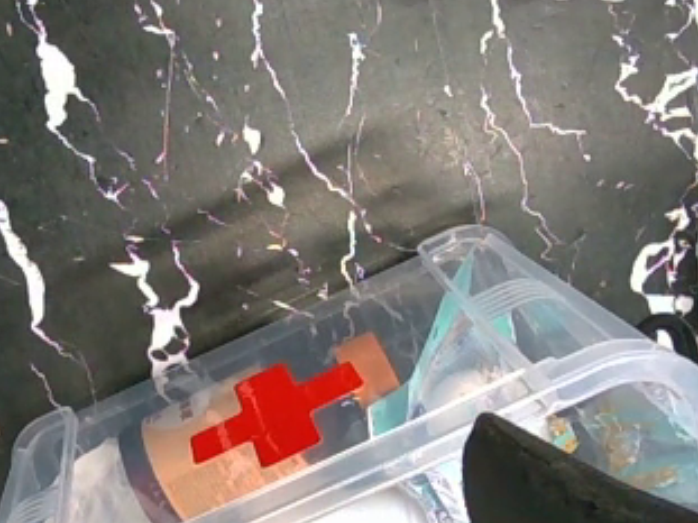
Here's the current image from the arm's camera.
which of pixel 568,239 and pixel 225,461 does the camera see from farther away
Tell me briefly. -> Pixel 568,239 sits farther back.
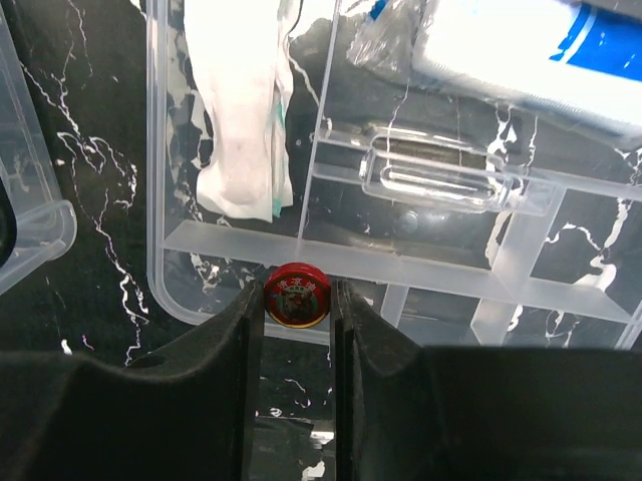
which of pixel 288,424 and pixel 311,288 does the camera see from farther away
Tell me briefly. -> Pixel 288,424 sits farther back.
